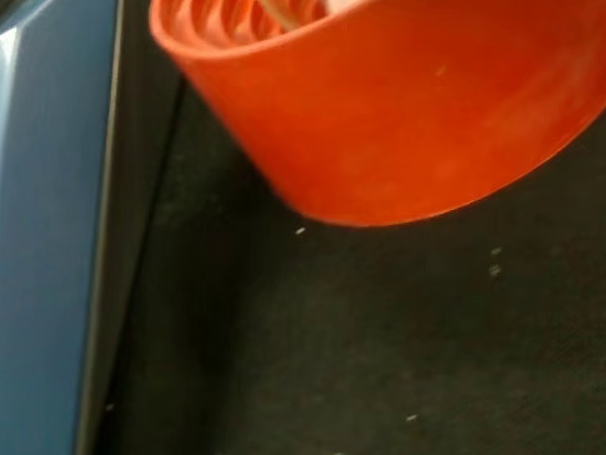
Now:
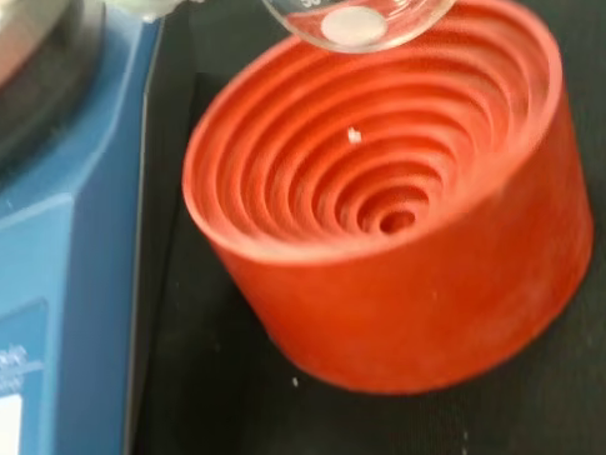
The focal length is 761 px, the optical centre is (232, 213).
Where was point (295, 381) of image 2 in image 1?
[301, 230]
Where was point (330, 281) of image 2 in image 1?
[304, 65]
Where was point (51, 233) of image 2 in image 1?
out of view
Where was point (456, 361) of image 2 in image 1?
[482, 167]
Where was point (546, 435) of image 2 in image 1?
[601, 234]
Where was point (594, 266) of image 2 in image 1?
out of view
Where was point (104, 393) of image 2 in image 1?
[62, 239]
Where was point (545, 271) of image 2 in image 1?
[587, 37]
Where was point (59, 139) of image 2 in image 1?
out of view
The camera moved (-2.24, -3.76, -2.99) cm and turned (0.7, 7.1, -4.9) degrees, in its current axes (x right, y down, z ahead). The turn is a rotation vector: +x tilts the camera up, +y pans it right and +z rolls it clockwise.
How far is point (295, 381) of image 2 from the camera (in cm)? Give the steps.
Match in image 1: (301, 230)
Lens distortion: small
Without the rotation = (301, 230) rotated by (-0.7, -7.1, 4.9) degrees = (205, 241)
Parallax in y = 241 − 381 = -140 px
Pixels from centre = 241 − 213 = 28 px
Depth = (focal length × move down − pixels from centre × move ahead) / parallax = (761 × (-3.76) − 28 × (-2.99)) / (-140) = (-2861.36 − (-83.72)) / (-140) = -2777.64 / (-140) = 19.8 cm
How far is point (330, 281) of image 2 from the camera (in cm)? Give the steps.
Match in image 1: (304, 65)
Lens distortion: small
Without the rotation = (304, 65) rotated by (-0.7, -7.1, 4.9) degrees = (221, 78)
Parallax in y = 78 − 281 = -203 px
Pixels from centre = 78 − 213 = -135 px
Depth = (focal length × move down − pixels from centre × move ahead) / parallax = (761 × (-3.76) − (-135) × (-2.99)) / (-203) = (-2861.36 − 403.65) / (-203) = -3265.01 / (-203) = 16.1 cm
